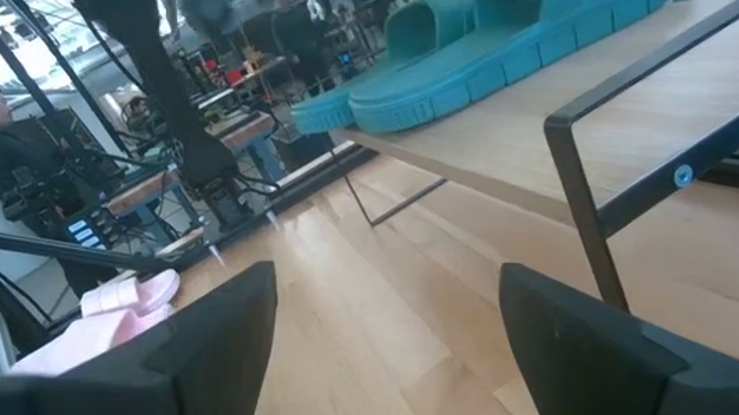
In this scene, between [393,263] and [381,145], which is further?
[393,263]

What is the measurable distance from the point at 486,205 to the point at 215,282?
0.389 m

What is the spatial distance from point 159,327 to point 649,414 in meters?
0.073

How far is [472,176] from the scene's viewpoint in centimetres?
21.2

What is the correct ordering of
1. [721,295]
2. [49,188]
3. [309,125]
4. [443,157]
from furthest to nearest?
1. [49,188]
2. [309,125]
3. [721,295]
4. [443,157]

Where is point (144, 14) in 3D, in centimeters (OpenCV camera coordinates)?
(-27.9, -23.9, 54.5)

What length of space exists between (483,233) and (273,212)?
0.421 meters

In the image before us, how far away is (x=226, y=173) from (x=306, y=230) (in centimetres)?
17.0

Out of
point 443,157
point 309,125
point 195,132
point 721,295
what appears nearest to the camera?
point 443,157

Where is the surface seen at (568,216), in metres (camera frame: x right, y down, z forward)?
(0.069, 0.003, 0.159)

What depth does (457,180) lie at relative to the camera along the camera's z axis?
229 millimetres

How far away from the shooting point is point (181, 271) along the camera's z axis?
73.0 cm

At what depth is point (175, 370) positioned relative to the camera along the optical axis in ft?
0.184

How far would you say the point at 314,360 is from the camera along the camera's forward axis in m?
0.394

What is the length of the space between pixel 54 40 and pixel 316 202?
9.996ft

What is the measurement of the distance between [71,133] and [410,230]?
93.81 inches

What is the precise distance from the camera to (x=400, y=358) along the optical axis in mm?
352

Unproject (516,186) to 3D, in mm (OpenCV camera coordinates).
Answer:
(59, -9, 182)

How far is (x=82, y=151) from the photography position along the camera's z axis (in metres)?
2.252

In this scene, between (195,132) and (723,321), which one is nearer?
(723,321)

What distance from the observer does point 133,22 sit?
0.540m

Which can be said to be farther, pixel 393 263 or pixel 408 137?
pixel 393 263

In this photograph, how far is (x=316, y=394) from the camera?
0.356 m
